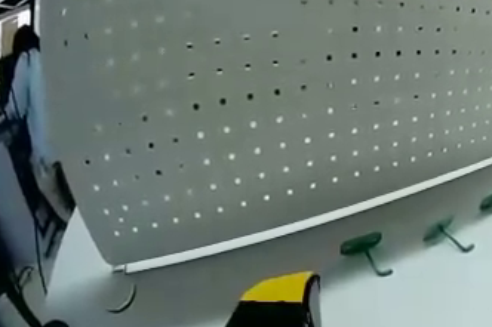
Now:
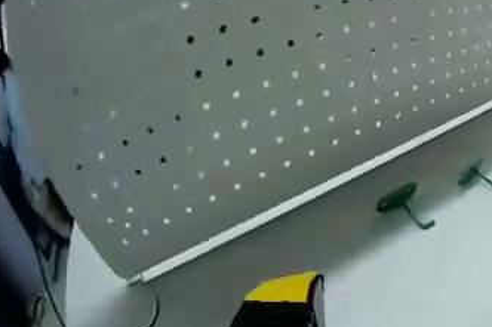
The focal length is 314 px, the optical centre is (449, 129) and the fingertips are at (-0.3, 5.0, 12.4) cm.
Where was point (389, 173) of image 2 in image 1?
[364, 220]
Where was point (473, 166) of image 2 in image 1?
[441, 224]
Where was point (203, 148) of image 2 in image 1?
[197, 170]
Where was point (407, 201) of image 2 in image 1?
[370, 248]
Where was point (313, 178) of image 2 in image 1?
[291, 213]
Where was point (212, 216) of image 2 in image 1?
[195, 230]
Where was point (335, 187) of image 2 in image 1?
[317, 224]
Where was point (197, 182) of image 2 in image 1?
[187, 198]
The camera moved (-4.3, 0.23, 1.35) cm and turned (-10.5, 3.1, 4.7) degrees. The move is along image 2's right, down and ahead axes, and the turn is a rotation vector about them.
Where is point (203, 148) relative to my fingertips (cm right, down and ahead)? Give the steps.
In image 1: (197, 170)
Lens distortion: too large to triangulate
Depth ≈ 18.7 cm
Right of the camera ≈ -19.0 cm
Down from the camera ≈ 1.5 cm
From the fingertips = (right, down, depth) − fingertips = (-19.0, 1.5, 18.7) − (-0.3, 5.0, 12.4) = (-18.7, -3.5, 6.3) cm
Between the fingers? no
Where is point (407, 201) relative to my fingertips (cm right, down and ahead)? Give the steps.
In image 1: (370, 248)
Lens distortion: too large to triangulate
Depth ≈ 29.3 cm
Right of the camera ≈ -4.1 cm
Down from the camera ≈ 6.8 cm
From the fingertips = (right, down, depth) − fingertips = (-4.1, 6.8, 29.3) − (-0.3, 5.0, 12.4) = (-3.8, 1.8, 16.9) cm
Between the fingers? no
